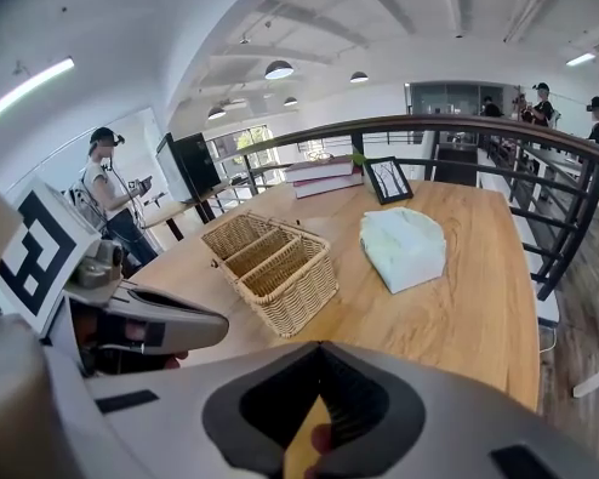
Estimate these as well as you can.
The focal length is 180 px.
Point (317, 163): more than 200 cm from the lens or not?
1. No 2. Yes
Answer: 1
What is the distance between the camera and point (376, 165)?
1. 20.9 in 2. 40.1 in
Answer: 1
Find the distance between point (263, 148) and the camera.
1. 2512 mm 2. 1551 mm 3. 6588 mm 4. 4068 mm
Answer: 2
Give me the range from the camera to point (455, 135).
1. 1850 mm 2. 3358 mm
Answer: 2
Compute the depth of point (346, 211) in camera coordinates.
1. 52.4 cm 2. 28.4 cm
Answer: 1
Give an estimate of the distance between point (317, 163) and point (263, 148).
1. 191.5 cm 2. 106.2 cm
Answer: 2
